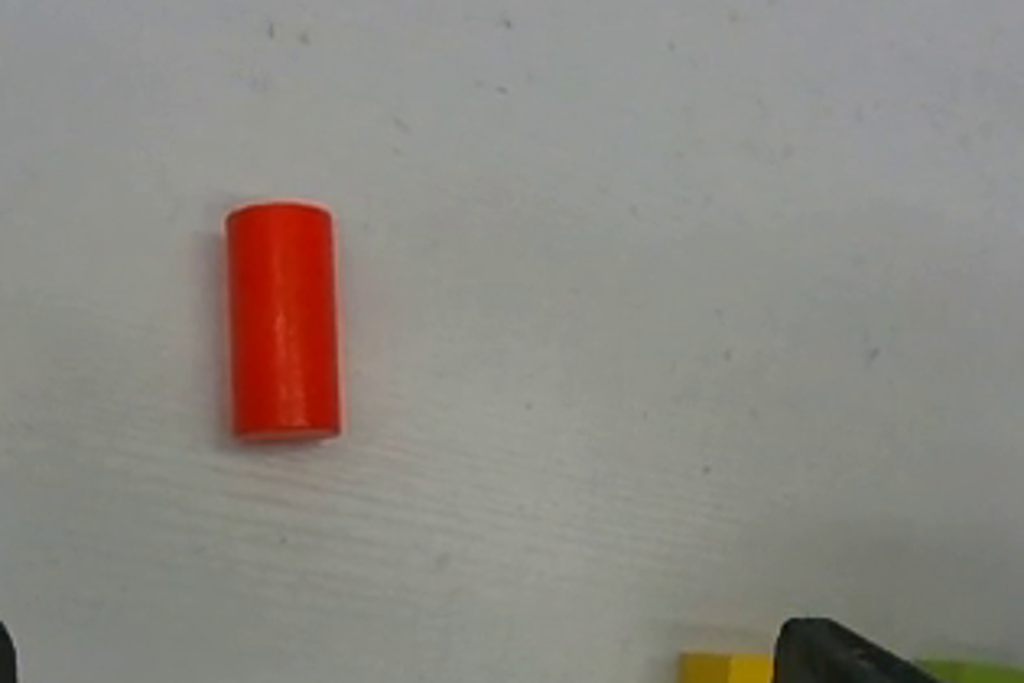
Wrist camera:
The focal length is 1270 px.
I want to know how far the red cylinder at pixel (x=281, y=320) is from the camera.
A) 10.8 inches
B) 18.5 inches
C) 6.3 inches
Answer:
A
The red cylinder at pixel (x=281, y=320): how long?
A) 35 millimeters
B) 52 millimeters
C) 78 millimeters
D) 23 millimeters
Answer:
B
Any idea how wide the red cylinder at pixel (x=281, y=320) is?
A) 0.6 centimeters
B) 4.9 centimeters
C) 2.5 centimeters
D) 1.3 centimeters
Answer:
C
